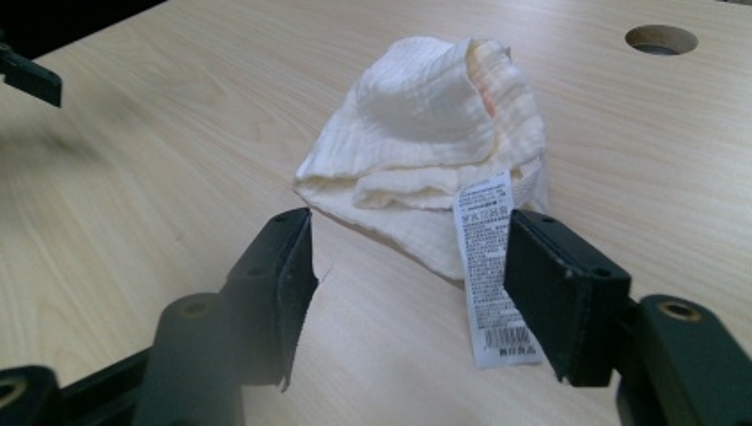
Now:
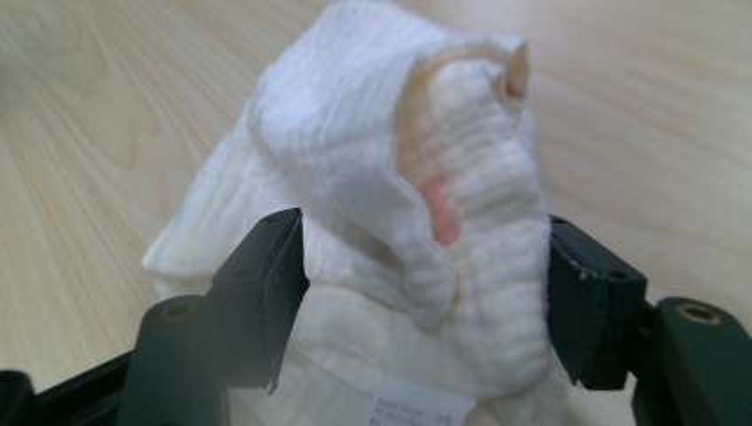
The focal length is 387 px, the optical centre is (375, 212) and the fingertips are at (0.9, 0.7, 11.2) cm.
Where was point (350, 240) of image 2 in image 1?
[430, 140]
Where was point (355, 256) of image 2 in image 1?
[434, 147]
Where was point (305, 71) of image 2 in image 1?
[393, 68]
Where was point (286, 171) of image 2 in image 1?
[388, 114]
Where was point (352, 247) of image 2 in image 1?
[432, 143]
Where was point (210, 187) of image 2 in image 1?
[333, 135]
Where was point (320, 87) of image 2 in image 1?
[407, 71]
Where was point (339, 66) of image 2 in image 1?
[414, 63]
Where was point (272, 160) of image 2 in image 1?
[374, 115]
